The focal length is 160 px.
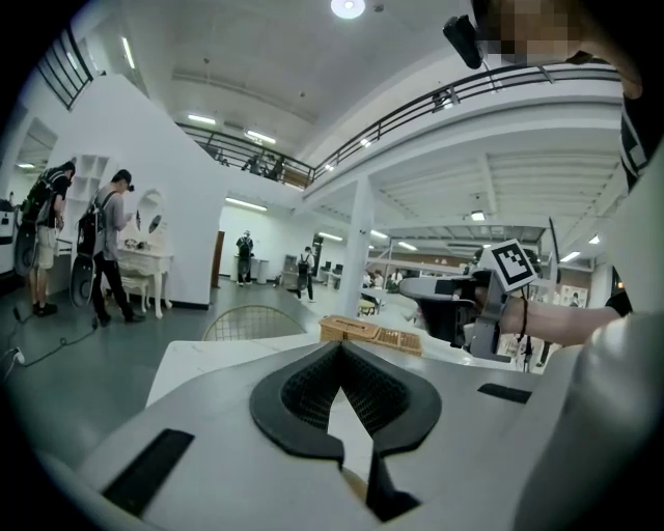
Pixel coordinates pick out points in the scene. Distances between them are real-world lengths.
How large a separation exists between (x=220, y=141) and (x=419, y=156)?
452.3cm

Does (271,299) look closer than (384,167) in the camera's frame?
No

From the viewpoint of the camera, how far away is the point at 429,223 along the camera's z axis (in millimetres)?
1441

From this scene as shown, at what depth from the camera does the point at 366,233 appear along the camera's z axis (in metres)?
2.190

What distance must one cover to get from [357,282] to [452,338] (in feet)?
6.519

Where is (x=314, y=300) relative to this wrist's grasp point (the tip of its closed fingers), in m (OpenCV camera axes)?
(-0.690, 1.049, 4.541)

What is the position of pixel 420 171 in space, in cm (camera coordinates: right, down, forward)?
(125.1, -139.3, 200.3)

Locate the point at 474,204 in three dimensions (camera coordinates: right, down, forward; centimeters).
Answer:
(262.0, -113.3, 232.9)

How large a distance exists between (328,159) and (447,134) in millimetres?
3295

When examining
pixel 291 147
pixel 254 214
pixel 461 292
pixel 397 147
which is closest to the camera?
pixel 461 292

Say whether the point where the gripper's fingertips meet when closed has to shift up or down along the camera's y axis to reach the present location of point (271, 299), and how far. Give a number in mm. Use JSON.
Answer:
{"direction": "down", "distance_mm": 744}

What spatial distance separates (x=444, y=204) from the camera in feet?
9.116

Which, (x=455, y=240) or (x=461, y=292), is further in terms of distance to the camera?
(x=455, y=240)

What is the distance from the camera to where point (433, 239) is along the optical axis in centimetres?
197.1

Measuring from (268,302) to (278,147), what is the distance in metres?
6.965

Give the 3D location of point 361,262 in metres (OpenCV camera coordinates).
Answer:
(0.339, -0.015, 2.185)

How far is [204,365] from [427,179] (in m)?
3.071

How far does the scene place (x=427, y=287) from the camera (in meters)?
0.200

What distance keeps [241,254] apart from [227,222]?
3.958 ft

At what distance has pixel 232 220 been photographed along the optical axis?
4123 mm

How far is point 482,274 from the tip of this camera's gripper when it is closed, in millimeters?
191

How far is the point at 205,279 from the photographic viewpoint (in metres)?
1.894

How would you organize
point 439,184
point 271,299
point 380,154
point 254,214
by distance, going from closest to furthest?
point 380,154
point 439,184
point 271,299
point 254,214

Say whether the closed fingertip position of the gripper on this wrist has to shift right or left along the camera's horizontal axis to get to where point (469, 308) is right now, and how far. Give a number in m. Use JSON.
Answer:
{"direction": "right", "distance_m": 0.177}

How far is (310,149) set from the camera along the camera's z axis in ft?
16.595

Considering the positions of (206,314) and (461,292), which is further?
(206,314)

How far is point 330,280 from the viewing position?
5.873m
